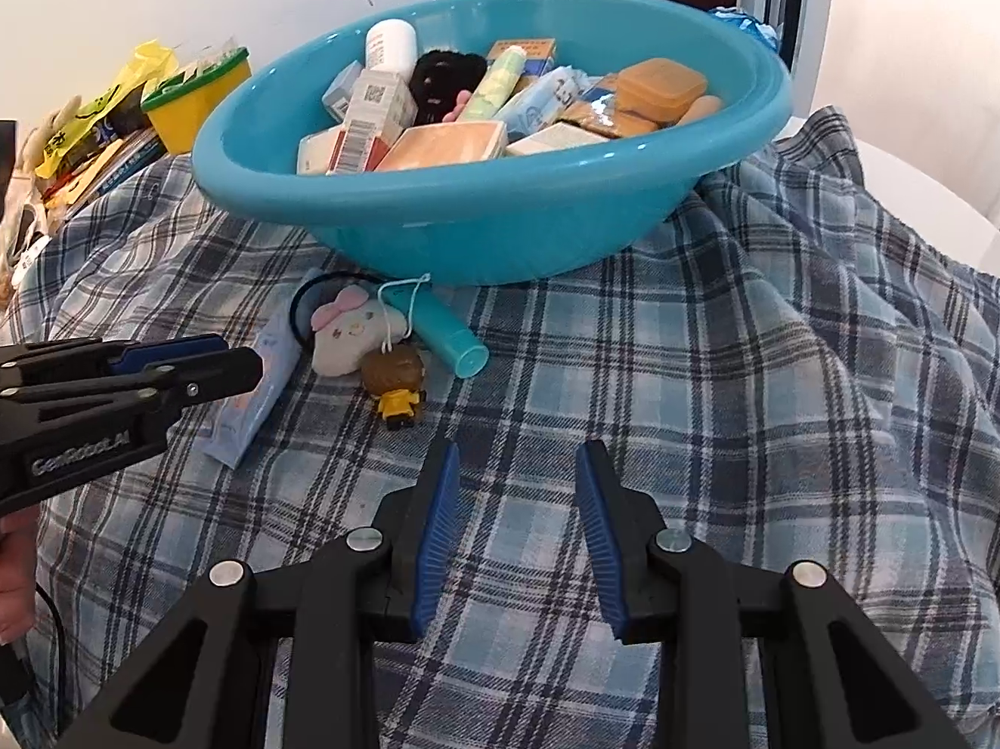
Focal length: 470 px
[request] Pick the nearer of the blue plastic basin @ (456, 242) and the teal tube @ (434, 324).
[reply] The blue plastic basin.
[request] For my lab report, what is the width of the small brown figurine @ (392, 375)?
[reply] About 2.3 cm.
